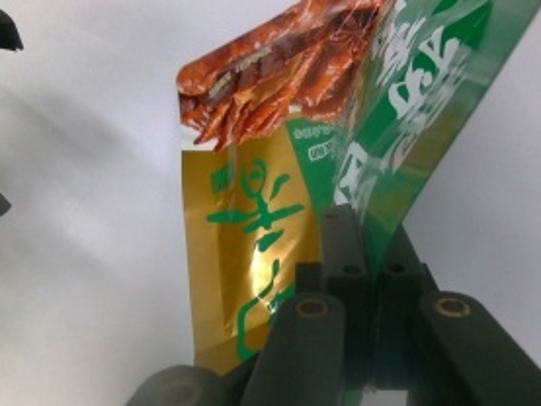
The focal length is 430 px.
Tell me the distance between the camera and the spot at pixel 131,389. Answer in m. -> Roughly 0.214 meters
For my depth test, please say which of the spot at pixel 174,299 and the spot at pixel 96,112 is the farther object. -> The spot at pixel 96,112
How far away from the viewer does the spot at pixel 92,326 sit? Answer in m. -> Roughly 0.235 meters
am i right that the spot at pixel 135,28 is further from camera than the spot at pixel 372,340
Yes or no? -> Yes
Can you tell how far the spot at pixel 118,207 is from the camera? Answer in m. -> Roughly 0.253 meters
Straight-line distance, the spot at pixel 131,389 to the spot at pixel 174,299? Answer in m. -> Roughly 0.048 meters
